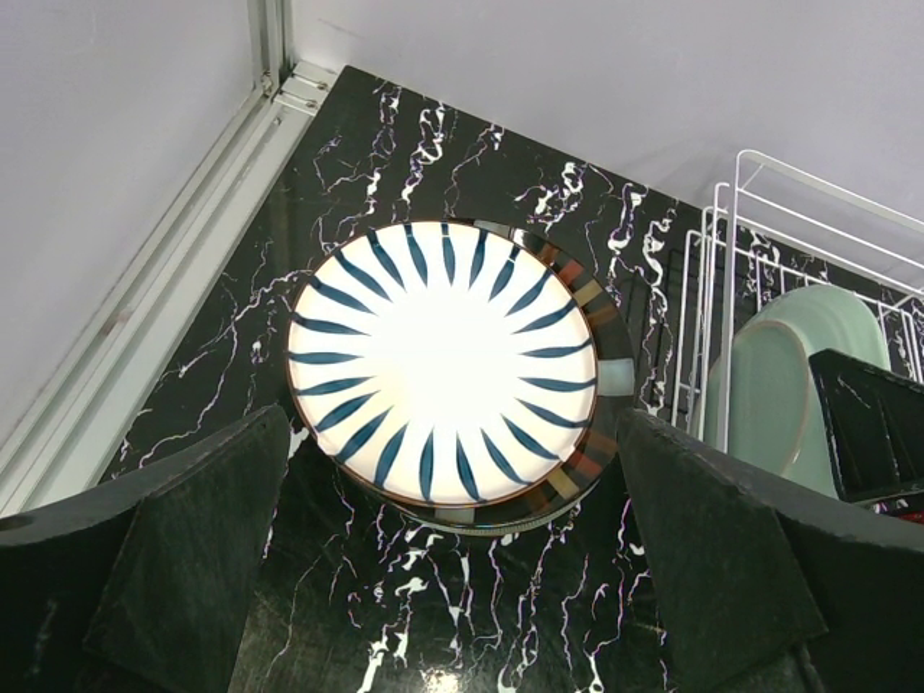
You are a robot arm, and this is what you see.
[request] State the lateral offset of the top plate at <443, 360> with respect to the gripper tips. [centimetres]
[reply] 1.2 centimetres left
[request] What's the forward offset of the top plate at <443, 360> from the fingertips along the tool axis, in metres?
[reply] 0.154 metres
